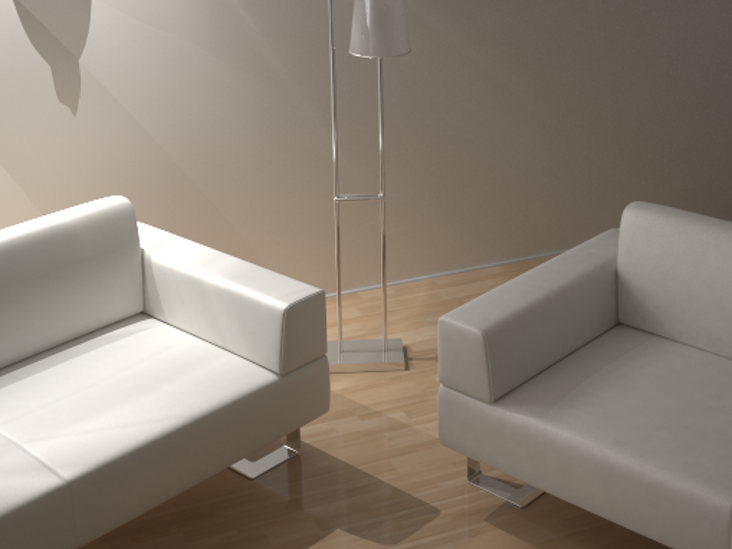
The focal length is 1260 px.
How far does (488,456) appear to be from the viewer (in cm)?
349

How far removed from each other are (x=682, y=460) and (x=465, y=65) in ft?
7.11

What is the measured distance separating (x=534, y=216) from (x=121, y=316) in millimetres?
1994

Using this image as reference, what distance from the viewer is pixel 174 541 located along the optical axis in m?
3.58

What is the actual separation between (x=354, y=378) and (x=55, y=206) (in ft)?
3.95

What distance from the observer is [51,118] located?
14.2 feet

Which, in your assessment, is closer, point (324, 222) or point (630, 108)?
point (324, 222)

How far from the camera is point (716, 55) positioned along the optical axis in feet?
17.4

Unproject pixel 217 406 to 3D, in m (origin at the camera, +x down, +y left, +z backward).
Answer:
(0.34, 0.39, -3.47)

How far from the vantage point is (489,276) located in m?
5.15

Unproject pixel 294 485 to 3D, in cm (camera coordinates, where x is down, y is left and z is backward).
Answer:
(60, 21, -381)

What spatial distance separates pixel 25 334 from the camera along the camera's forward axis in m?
3.67

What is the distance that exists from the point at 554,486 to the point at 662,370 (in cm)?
46

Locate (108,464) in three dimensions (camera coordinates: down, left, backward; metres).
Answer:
(0.46, 0.63, -3.23)

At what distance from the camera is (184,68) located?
4445 millimetres

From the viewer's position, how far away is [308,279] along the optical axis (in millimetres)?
4944

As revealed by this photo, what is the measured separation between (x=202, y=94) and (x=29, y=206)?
711 millimetres

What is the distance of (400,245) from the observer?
5048 millimetres

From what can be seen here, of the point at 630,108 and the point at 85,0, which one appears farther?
the point at 630,108

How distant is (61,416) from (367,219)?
72.6 inches

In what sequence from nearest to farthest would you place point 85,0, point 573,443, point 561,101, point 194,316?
point 573,443 < point 194,316 < point 85,0 < point 561,101

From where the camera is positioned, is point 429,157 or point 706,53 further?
point 706,53

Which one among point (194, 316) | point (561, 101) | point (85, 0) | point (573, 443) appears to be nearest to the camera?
point (573, 443)
